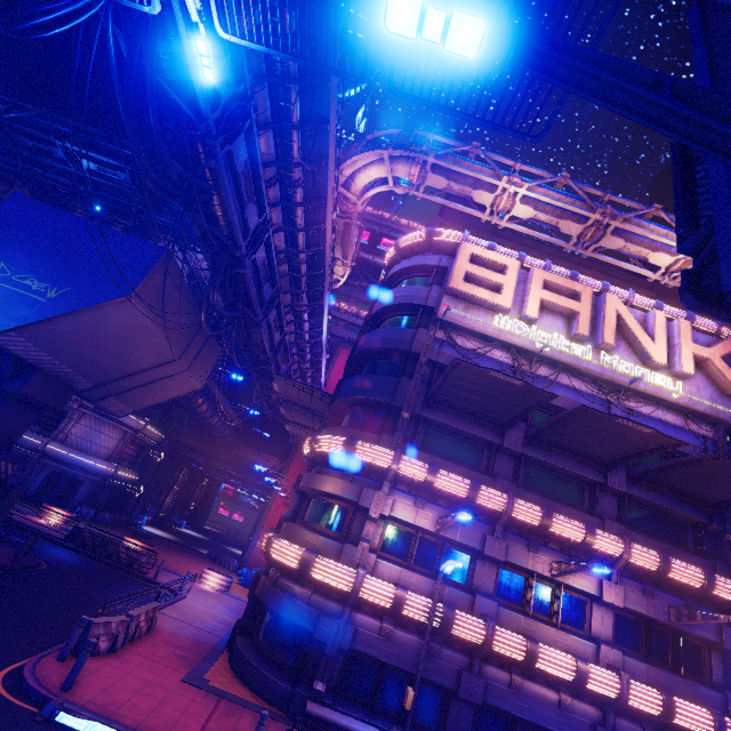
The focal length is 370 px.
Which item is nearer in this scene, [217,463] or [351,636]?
[351,636]

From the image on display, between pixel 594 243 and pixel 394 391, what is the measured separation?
1395cm

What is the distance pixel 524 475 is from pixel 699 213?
49.9ft

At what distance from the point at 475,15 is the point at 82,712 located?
1423cm

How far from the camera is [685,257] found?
750 inches

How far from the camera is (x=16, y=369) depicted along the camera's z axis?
15492 millimetres

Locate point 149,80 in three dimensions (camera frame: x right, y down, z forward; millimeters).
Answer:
(-5209, -6859, 8797)

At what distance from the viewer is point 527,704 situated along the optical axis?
42.8 ft

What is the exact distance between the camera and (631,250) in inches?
776

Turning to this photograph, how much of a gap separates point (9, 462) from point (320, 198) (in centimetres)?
1804

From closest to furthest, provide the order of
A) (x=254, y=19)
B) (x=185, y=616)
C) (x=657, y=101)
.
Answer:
(x=657, y=101), (x=254, y=19), (x=185, y=616)

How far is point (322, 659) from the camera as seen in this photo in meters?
12.8

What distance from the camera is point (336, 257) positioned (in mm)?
28688

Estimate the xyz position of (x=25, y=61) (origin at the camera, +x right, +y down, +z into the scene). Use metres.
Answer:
(-39.19, -35.11, 42.16)

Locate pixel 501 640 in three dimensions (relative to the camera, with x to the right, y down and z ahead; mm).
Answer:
(4866, 9794, 13031)

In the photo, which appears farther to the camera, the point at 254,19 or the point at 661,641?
the point at 661,641

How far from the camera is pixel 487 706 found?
13305mm

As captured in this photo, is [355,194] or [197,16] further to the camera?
[355,194]

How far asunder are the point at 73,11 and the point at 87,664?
256ft

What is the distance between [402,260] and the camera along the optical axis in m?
23.1

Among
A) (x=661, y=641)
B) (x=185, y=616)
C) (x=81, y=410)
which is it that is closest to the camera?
(x=661, y=641)

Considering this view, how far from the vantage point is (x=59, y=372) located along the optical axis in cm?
1661

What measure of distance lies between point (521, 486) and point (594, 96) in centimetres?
1711
